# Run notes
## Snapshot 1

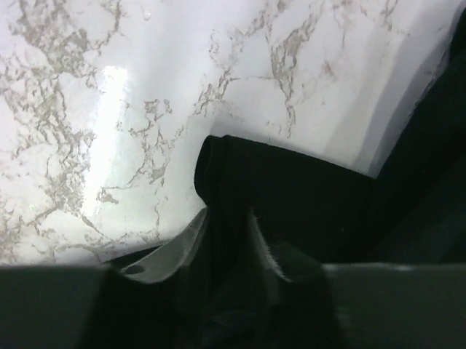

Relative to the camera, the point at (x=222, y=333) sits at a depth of 16.1 centimetres.
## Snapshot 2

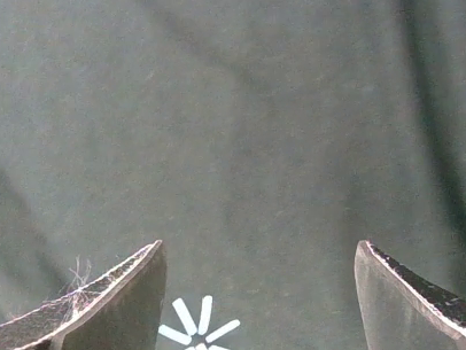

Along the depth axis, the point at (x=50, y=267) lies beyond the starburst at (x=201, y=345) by 5.0 centimetres.
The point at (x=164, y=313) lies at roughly 25.8 centimetres from the camera.
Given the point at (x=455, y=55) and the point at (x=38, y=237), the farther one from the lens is the point at (x=38, y=237).
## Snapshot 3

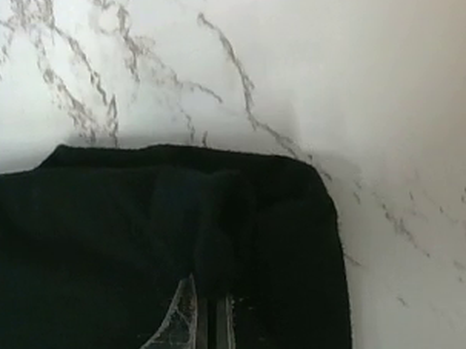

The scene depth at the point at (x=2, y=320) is 17.5 centimetres.
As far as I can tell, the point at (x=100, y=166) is 16.2 centimetres from the camera.
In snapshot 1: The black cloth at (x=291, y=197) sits 14.3 centimetres from the camera.
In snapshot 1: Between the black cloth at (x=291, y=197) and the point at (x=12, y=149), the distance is 13.4 centimetres.
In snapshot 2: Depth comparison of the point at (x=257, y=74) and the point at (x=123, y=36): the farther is the point at (x=123, y=36).
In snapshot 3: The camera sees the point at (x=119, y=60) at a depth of 15.7 centimetres.
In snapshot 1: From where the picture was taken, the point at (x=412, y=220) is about 13.4 centimetres away.
